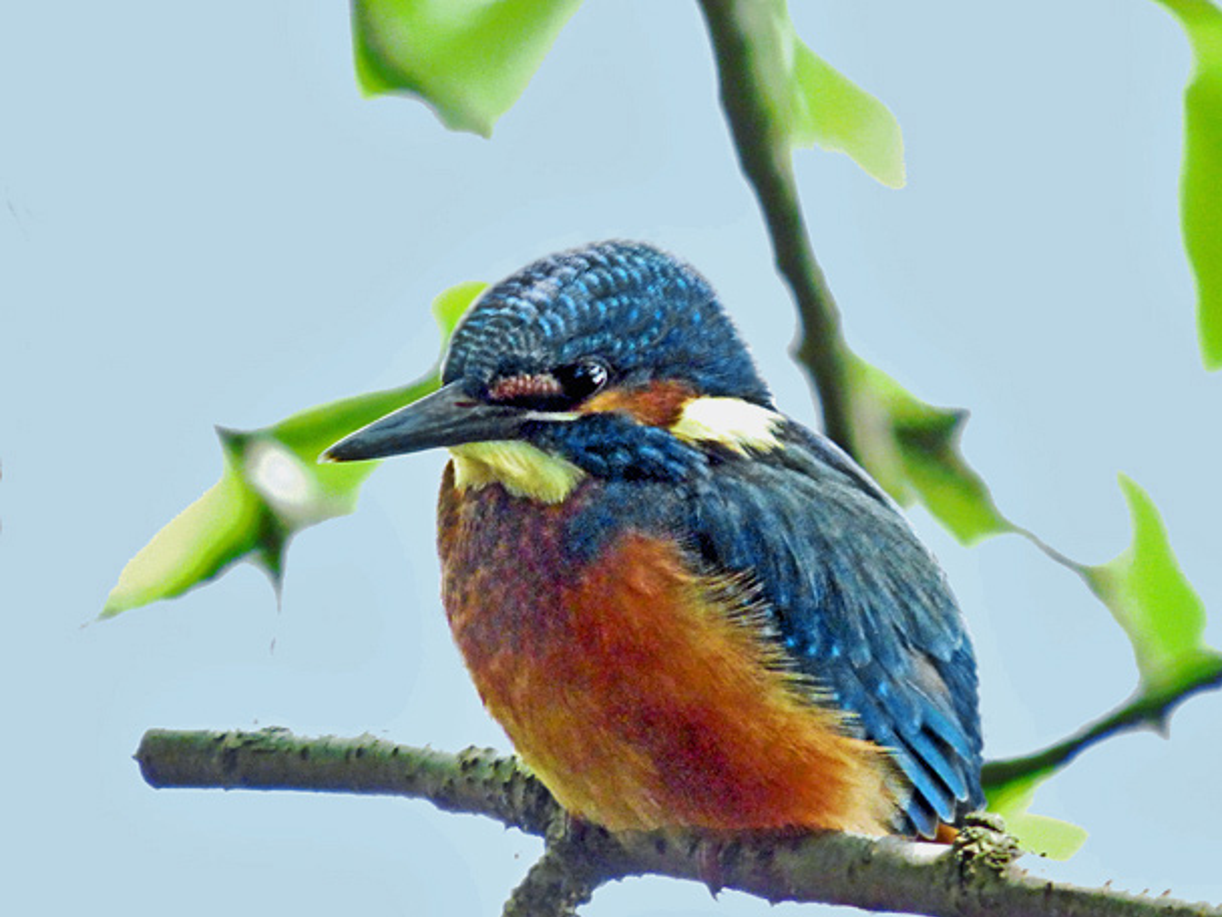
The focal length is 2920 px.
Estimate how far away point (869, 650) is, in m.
0.427
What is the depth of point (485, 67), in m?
0.422
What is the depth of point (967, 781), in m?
0.426
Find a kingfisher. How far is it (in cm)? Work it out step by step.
Pixel: (682, 568)
Edges: (465, 320), (911, 833)
Size in pixels = √((911 - 465)² + (833 - 320)²) = 680 px
True size ≈ 9.8 cm
Distance = focal length × true size / size in pixels = 2920 × 9.8 / 680 = 42.1 cm
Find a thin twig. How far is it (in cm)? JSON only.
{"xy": [1172, 698], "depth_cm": 41.0}
